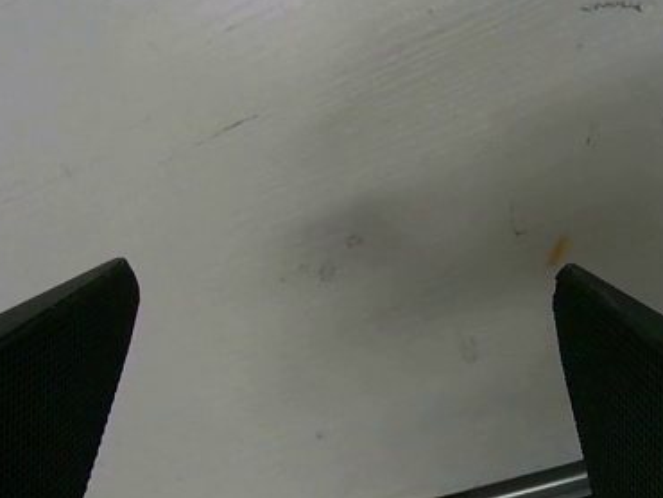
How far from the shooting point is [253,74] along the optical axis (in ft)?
0.684

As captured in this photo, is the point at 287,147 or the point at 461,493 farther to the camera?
the point at 461,493

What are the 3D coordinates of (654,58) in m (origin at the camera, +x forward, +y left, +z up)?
(0.183, -0.088, 0.052)

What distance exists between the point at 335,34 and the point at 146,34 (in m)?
0.058

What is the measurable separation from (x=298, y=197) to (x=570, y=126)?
0.086m

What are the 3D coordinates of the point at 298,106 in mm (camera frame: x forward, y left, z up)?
(210, 10, 43)

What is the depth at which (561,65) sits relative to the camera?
0.619 feet

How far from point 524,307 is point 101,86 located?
0.151m

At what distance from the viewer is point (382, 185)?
0.215m

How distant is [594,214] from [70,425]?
15.3cm

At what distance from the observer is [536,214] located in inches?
8.24

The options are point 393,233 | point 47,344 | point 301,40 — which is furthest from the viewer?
point 393,233

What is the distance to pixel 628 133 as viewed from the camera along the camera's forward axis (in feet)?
0.633

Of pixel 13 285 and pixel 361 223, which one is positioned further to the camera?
pixel 13 285

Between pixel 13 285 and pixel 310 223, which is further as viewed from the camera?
pixel 13 285

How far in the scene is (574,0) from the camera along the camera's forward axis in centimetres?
18.1

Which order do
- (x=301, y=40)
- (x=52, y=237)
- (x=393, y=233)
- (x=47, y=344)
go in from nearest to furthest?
(x=47, y=344)
(x=301, y=40)
(x=393, y=233)
(x=52, y=237)

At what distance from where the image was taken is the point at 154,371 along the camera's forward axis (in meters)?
0.266

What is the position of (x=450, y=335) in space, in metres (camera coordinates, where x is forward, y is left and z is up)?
(0.234, -0.040, -0.029)

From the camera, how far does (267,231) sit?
9.09 inches

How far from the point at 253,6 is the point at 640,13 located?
10.7 centimetres

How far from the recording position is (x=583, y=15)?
182 millimetres

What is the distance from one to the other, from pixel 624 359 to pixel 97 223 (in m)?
0.186
